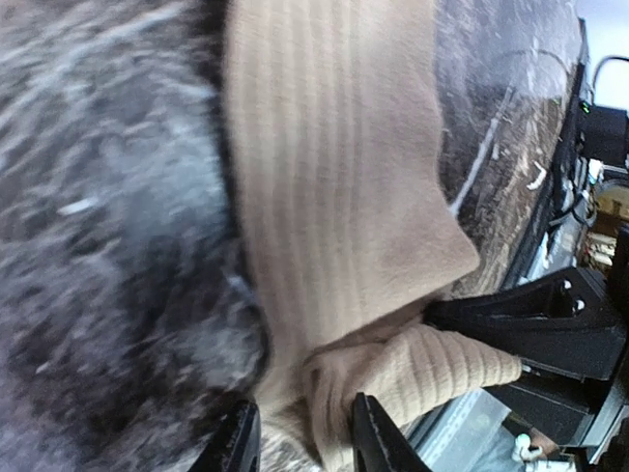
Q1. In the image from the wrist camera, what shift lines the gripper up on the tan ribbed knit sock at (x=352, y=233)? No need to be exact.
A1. Right by 13 mm / up by 45 mm

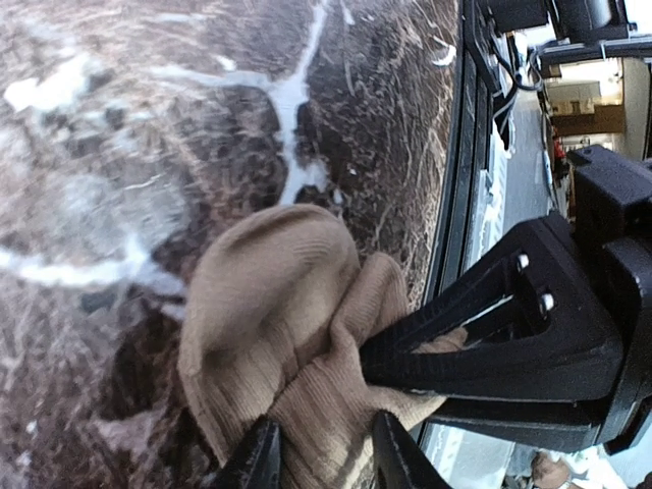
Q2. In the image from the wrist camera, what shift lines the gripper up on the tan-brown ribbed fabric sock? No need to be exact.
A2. Left by 12 mm / up by 33 mm

